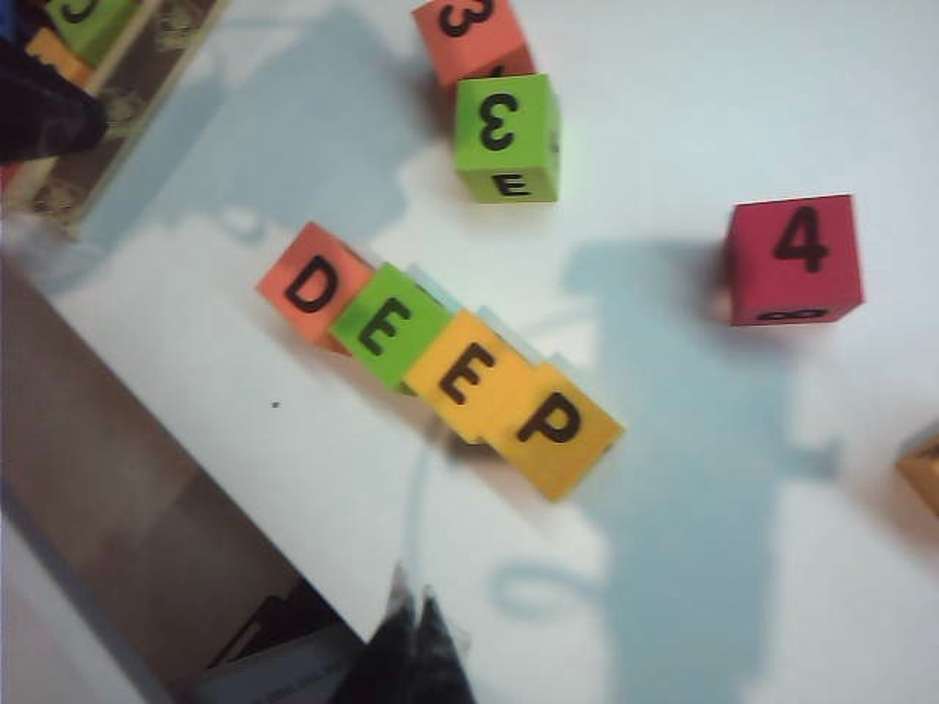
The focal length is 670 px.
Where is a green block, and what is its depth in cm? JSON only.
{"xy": [506, 154], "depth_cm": 34.8}
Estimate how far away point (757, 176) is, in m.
0.364
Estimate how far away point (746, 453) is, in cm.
34.7
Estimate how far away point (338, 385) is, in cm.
41.1
